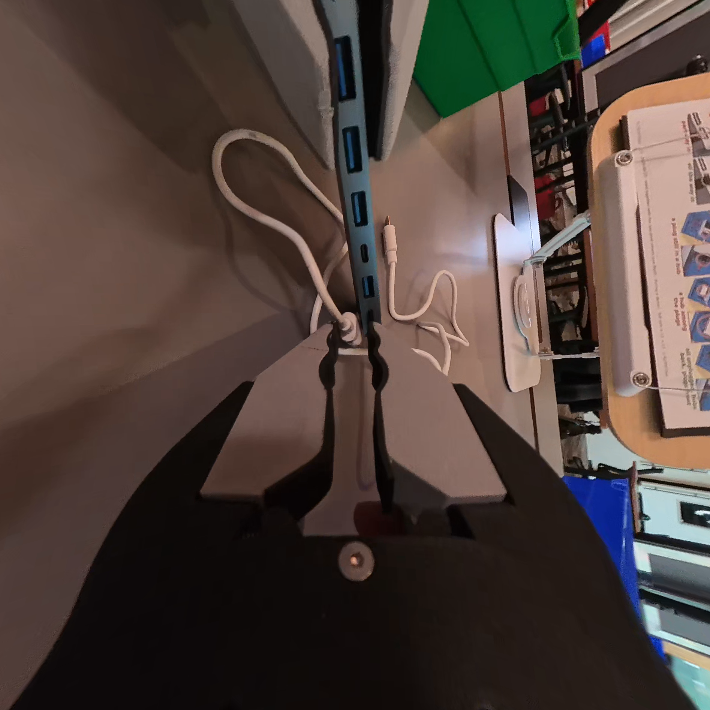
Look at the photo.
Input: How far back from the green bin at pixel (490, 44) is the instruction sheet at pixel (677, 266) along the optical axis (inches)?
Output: The camera's distance to the instruction sheet at pixel (677, 266) is greater than its distance to the green bin at pixel (490, 44) by 1.8 inches.
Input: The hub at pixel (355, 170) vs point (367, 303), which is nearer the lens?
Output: Of the hub at pixel (355, 170) and point (367, 303), the camera is closer to the hub at pixel (355, 170).
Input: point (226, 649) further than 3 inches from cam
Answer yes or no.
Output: no
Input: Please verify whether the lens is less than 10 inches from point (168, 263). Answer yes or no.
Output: yes
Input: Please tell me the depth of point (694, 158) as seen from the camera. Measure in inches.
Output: Point (694, 158) lies at roughly 10.3 inches from the camera.
